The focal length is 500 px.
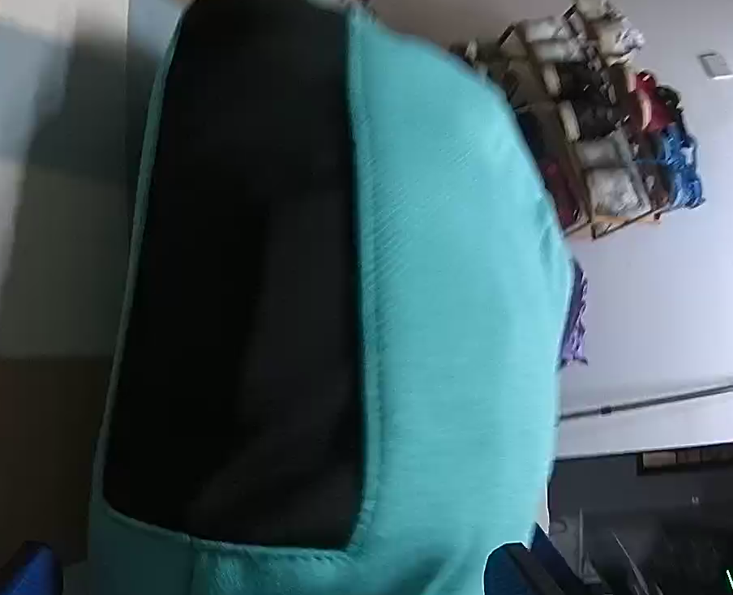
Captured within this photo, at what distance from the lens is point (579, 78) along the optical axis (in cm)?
115.5

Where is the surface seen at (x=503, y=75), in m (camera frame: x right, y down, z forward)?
(0.405, -0.640, 1.293)

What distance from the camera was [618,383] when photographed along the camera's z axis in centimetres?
128.4

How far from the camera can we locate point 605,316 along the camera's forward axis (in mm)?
1318

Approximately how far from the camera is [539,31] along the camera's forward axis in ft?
3.898

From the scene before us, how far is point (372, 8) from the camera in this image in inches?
64.91

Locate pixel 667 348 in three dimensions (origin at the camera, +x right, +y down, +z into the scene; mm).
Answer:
(860, 92, 1234)

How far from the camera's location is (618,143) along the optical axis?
3.715 feet

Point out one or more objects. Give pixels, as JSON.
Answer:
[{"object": "teal garment", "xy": [386, 421]}, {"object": "black panel", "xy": [248, 276]}]

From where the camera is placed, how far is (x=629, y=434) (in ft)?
4.111

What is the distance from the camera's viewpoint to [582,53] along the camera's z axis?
45.49 inches
